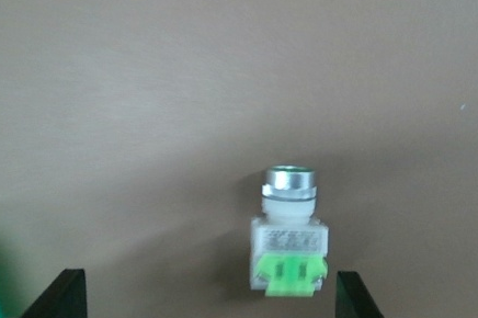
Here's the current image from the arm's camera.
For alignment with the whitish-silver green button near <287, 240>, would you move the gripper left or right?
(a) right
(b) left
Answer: a
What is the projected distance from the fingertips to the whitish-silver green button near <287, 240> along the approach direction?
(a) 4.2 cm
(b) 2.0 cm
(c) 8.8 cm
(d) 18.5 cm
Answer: a
